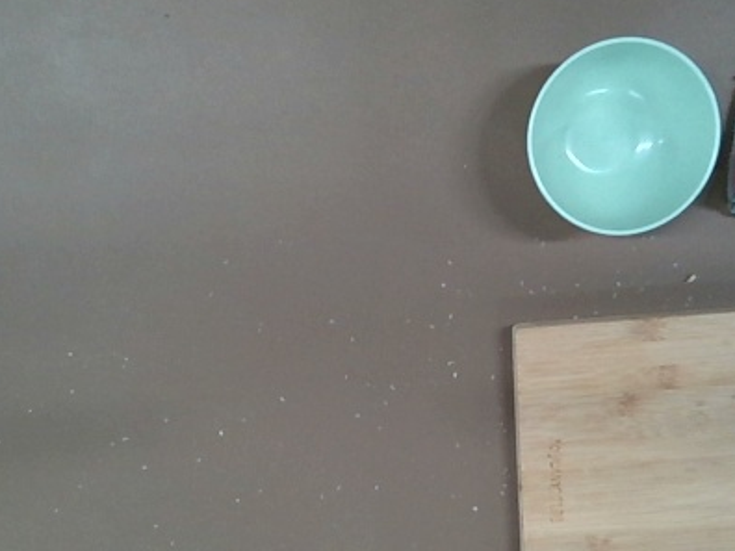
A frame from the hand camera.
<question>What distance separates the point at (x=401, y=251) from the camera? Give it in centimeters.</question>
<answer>Roughly 51.5 cm.</answer>
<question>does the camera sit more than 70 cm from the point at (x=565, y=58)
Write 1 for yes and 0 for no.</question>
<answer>0</answer>
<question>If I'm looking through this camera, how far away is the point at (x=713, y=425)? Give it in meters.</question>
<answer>Roughly 0.506 m.</answer>
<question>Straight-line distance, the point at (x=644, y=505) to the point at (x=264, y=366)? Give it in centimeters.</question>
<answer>Roughly 30.5 cm.</answer>
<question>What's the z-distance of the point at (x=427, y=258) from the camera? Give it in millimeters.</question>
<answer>Roughly 515 mm.</answer>
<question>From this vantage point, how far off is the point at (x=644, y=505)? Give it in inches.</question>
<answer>Roughly 20.5 in.</answer>
